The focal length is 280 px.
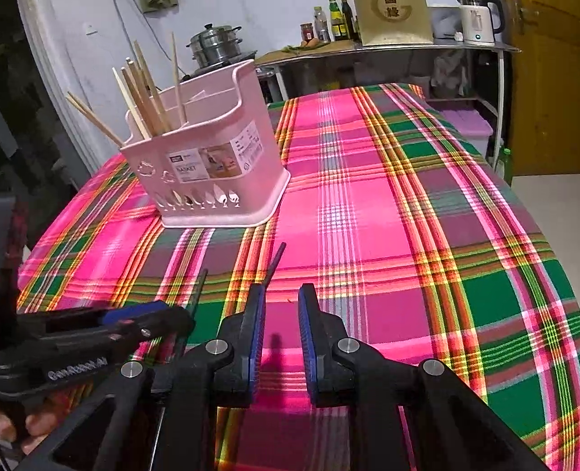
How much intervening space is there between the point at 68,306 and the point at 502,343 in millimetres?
407

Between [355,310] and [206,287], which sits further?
[206,287]

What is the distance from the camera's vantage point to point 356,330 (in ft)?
0.534

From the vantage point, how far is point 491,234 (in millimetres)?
177

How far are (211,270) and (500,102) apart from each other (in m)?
1.332

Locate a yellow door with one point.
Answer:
(552, 56)

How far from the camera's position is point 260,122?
247 mm

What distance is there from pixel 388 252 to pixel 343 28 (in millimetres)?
1419

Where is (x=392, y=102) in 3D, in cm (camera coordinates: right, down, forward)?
(17.6, -22.4, 41.2)

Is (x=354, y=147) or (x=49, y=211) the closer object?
(x=354, y=147)

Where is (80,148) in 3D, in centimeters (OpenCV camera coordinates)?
(-103.4, -42.1, 103.2)

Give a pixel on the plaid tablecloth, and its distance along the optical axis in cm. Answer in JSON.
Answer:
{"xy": [417, 214], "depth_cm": 21.7}

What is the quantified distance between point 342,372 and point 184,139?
0.683 ft

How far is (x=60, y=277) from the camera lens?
0.954 feet

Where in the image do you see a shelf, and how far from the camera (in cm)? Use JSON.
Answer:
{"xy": [394, 49], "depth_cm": 82.5}

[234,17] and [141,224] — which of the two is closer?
[141,224]

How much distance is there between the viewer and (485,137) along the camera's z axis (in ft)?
3.226

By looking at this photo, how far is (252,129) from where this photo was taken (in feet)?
0.754

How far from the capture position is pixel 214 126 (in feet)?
0.642

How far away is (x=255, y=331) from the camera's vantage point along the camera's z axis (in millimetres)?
89
